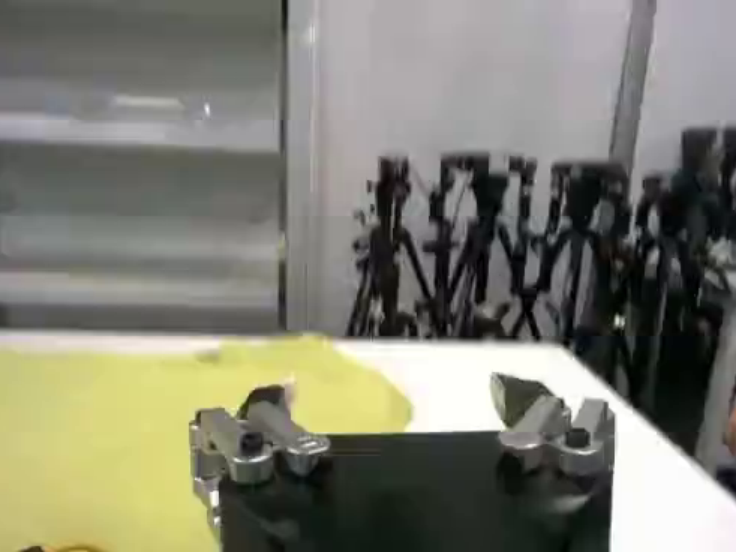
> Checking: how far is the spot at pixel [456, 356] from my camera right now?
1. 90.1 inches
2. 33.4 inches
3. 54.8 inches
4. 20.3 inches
4.
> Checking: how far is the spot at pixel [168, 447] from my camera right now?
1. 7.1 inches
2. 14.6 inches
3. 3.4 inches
2.
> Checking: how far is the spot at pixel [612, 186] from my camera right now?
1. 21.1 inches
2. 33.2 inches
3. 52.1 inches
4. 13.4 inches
3.
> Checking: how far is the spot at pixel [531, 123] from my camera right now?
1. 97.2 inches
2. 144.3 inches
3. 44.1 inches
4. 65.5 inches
4.
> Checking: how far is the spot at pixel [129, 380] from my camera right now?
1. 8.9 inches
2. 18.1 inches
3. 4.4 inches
2.
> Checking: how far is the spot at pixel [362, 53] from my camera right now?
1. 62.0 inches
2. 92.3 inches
1.
